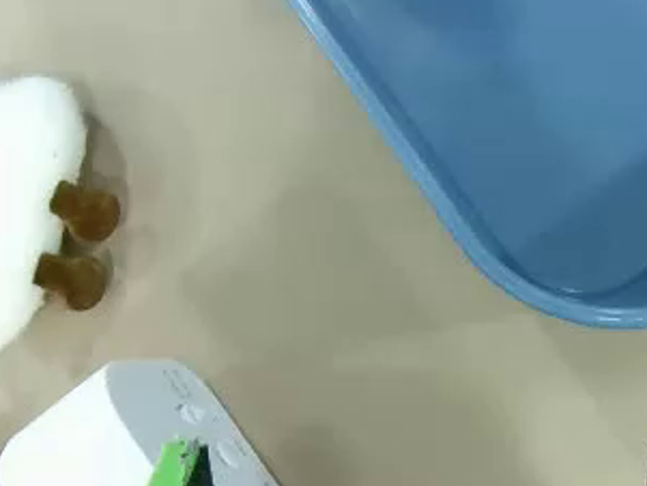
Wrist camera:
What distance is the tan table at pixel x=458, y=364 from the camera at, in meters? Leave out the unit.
0.241
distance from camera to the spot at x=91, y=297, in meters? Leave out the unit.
0.268
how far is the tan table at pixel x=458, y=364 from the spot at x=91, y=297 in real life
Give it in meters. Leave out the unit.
0.129
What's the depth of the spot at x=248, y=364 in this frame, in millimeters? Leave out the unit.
257
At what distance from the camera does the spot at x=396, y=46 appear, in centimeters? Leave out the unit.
25.2
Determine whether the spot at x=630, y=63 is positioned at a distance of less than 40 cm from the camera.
yep
